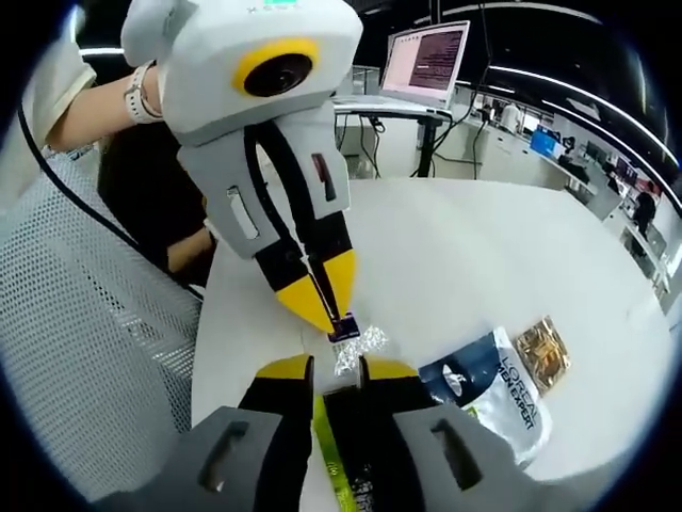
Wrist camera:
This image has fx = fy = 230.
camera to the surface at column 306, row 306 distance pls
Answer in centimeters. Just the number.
11.8
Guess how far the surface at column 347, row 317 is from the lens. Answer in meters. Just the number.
0.162
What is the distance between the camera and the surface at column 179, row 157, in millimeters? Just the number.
75
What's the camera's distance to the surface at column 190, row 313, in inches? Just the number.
6.2
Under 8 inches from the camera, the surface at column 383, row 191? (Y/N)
N
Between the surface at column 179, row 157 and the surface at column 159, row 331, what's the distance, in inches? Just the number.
5.2
